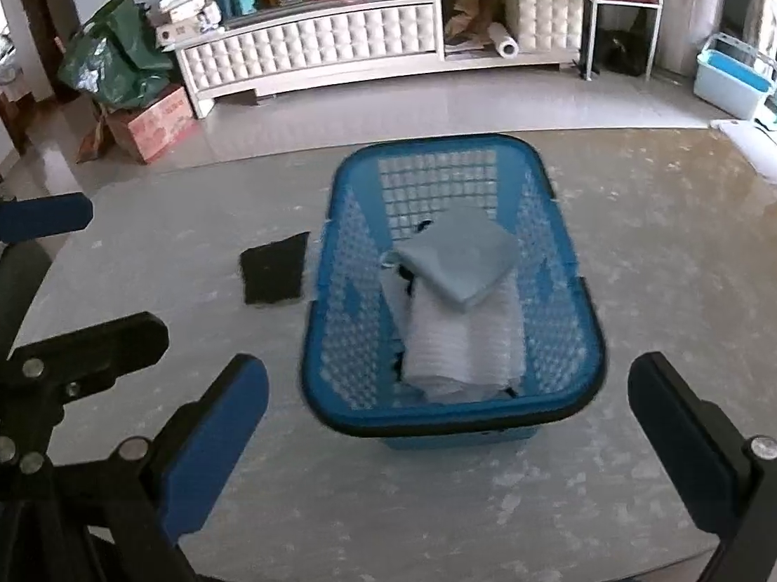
(1) Would the flat black cloth at (x=275, y=270) overhang the gripper more than the blue plastic basket at (x=446, y=144) does?
Solution: No
(2) Viewed in portrait after a clockwise quarter-turn, does the blue-white bin at (x=731, y=74) lie toward the top or bottom?
Solution: Bottom
(3) If this photo were printed on thin paper and viewed from the printed side, on which side would the blue-white bin at (x=731, y=74) be: left or right?
Solution: Right
